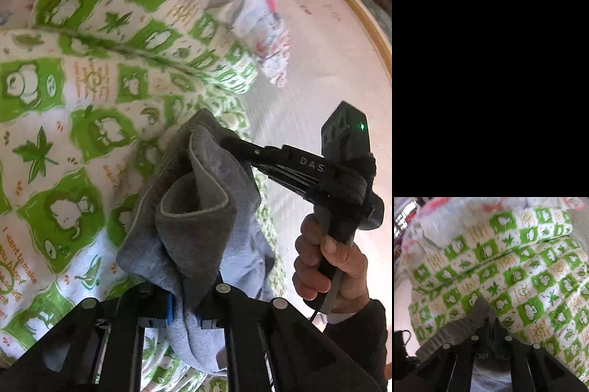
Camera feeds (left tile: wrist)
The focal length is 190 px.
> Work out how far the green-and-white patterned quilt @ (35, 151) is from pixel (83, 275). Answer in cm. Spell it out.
seven centimetres
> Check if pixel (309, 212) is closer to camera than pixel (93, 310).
no
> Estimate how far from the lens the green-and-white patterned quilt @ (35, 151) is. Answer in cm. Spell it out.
seven centimetres
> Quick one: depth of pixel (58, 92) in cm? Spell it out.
seven centimetres
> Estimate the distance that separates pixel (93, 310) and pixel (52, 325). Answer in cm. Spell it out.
three centimetres
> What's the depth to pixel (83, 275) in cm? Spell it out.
eight centimetres
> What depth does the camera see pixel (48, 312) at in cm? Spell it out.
six centimetres
